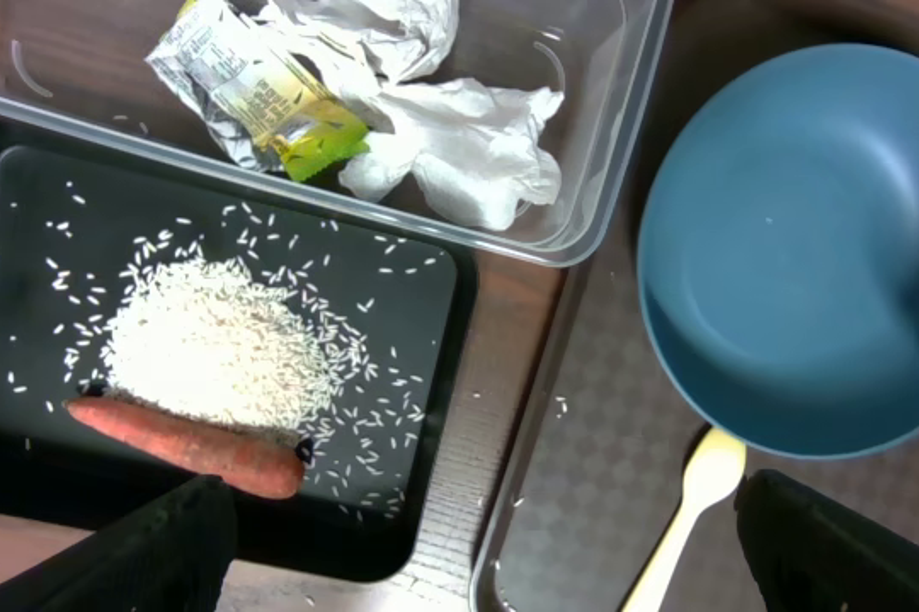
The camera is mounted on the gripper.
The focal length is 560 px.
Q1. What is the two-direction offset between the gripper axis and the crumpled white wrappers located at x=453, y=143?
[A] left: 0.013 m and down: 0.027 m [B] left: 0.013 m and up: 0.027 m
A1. B

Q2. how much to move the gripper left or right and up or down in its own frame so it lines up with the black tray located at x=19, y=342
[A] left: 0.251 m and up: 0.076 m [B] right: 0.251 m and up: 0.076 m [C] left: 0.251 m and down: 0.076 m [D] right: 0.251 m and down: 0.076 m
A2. C

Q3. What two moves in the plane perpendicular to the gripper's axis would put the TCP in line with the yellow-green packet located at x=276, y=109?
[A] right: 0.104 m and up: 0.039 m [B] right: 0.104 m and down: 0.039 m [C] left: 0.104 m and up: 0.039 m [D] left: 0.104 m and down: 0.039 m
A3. C

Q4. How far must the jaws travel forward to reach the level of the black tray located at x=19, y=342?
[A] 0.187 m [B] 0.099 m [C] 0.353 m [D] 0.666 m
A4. A

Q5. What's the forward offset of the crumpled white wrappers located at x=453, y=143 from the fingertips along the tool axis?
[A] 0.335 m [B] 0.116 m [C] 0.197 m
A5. C

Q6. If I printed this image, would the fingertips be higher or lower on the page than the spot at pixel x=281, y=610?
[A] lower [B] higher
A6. B

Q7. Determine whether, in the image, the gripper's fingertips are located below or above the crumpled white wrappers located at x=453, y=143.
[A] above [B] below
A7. B

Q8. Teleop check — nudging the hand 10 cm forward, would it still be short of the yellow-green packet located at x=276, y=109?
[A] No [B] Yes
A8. B

